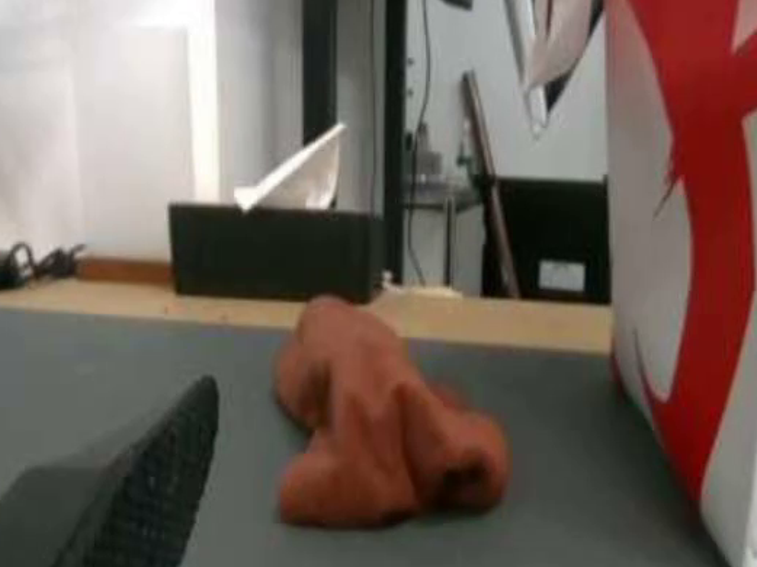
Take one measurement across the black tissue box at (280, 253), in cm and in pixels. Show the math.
Actual size ≈ 24.1 cm
Edges: (171, 248), (382, 258)
Size in pixels = √((382 − 171)² + (258 − 248)²) = 211 px
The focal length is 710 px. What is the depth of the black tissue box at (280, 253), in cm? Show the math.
Depth = focal length × actual size / size in pixels = 710 × 24.1 / 211 = 81.1 cm
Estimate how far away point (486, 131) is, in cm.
275.6
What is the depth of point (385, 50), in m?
1.36
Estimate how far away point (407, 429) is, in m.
0.32
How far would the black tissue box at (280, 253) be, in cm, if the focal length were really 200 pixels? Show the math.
Depth = focal length × actual size / size in pixels = 200 × 24.1 / 211 = 22.8 cm
